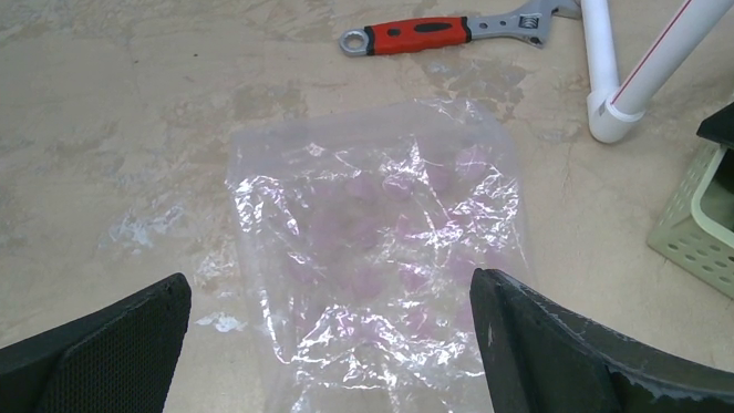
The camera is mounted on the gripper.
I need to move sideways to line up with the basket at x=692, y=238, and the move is 25.7 cm right.
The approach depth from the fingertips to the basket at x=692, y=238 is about 13.2 cm.
